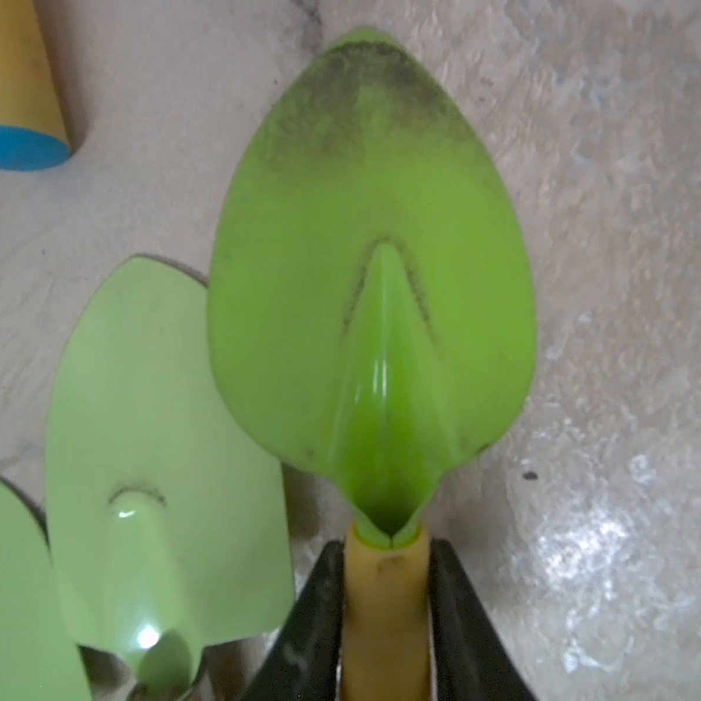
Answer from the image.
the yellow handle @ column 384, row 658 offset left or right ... Left: 0.1 cm.
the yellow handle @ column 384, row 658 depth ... 7.5 cm.
